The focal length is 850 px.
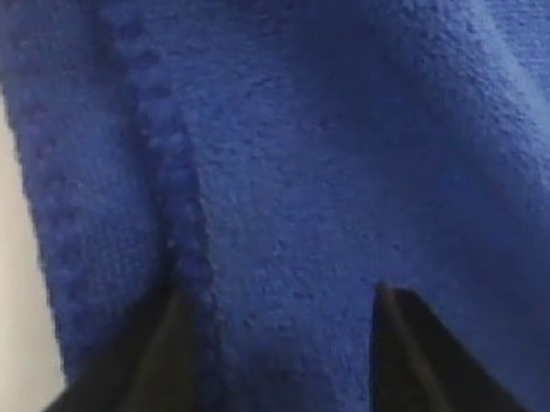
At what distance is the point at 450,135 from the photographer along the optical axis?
11.9 cm

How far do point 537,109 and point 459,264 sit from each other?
0.027m

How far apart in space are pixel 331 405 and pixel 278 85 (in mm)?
48

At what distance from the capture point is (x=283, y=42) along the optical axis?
11.5cm

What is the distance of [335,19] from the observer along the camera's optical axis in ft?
0.367

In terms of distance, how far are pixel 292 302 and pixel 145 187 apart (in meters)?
0.028

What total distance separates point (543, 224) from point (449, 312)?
0.070ft

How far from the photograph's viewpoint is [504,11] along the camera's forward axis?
0.424ft

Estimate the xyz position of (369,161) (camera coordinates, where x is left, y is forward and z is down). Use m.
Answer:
(-0.014, 0.124, -0.007)

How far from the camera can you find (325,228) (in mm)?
124

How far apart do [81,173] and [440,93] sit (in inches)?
1.93

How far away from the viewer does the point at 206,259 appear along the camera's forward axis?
0.375 feet

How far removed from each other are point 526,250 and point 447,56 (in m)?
0.035

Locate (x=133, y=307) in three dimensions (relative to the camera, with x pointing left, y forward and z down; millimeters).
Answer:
(18, 112, 13)

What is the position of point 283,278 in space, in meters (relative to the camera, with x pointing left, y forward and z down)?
(-0.001, 0.121, 0.010)

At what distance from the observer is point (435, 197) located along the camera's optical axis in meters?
0.127

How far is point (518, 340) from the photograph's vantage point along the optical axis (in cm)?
14.0

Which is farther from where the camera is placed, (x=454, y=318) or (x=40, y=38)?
(x=454, y=318)

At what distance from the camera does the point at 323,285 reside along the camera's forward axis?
12.5 centimetres
